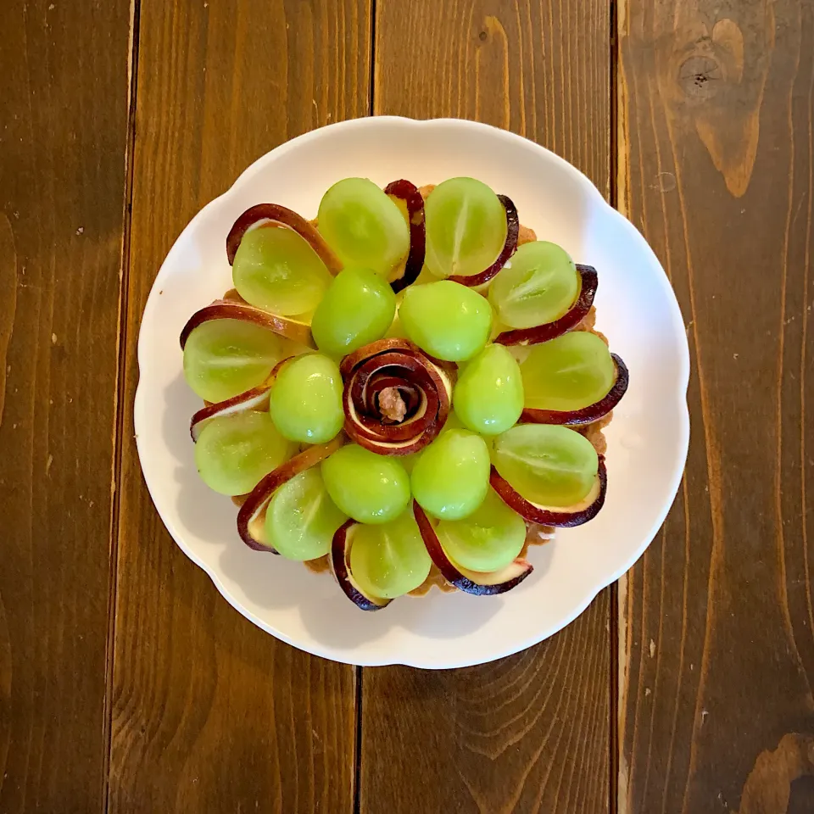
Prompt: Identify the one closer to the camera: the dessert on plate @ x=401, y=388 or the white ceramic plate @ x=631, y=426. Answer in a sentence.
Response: From the camera's viewpoint, the closer of the dessert on plate @ x=401, y=388 and the white ceramic plate @ x=631, y=426 is the dessert on plate.

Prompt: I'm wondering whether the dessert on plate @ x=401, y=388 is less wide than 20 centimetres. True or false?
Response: True.

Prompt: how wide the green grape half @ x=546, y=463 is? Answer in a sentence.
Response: The green grape half @ x=546, y=463 has a width of 2.2 centimetres.

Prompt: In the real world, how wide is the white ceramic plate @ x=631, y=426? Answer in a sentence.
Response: From the image, the width of the white ceramic plate @ x=631, y=426 is estimated at 16.9 centimetres.

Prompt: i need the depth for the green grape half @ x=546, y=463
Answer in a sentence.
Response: The z-distance from the camera to the green grape half @ x=546, y=463 is 31.1 centimetres.

